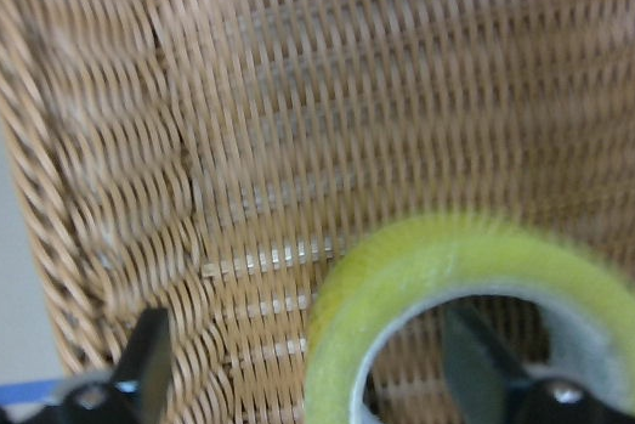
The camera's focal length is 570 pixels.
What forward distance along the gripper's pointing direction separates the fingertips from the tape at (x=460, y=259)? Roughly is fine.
About 2 centimetres.

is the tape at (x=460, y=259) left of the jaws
Nope.

